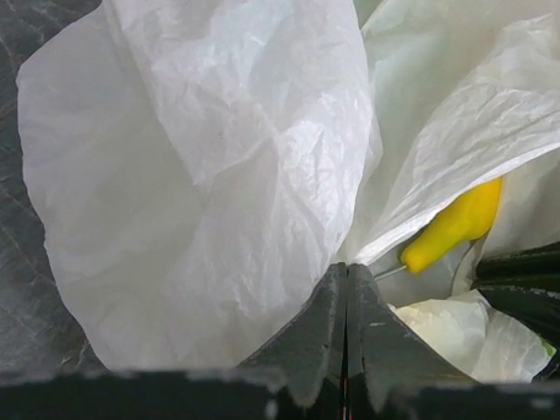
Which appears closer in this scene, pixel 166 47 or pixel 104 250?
pixel 166 47

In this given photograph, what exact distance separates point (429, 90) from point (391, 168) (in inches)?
1.52

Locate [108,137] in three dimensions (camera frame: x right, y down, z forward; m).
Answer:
(-0.047, -0.020, 0.157)

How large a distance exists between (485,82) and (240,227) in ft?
0.30

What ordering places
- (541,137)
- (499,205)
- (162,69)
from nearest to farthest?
(162,69)
(541,137)
(499,205)

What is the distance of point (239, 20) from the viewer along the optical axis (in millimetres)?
129

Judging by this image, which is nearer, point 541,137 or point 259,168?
point 259,168

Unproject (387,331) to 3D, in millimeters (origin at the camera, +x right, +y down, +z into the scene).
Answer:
(20, 22, 94)

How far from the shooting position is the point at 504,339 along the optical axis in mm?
250

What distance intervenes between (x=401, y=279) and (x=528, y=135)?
11.9 cm

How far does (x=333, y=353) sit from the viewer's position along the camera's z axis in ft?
0.28

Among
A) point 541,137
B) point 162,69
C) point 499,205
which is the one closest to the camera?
point 162,69

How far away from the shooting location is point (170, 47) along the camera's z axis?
4.91 inches

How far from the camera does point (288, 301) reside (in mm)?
123

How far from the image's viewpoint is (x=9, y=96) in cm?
19.7

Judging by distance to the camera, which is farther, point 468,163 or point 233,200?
point 468,163

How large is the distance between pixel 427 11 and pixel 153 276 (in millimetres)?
133

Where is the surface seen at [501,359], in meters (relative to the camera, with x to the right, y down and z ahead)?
(0.108, 0.073, 0.246)

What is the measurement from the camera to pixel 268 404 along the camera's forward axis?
0.114 ft

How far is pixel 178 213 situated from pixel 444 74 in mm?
106

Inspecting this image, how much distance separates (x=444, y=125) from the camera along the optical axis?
6.10 inches

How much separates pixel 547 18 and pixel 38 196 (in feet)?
0.57

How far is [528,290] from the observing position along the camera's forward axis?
0.767ft
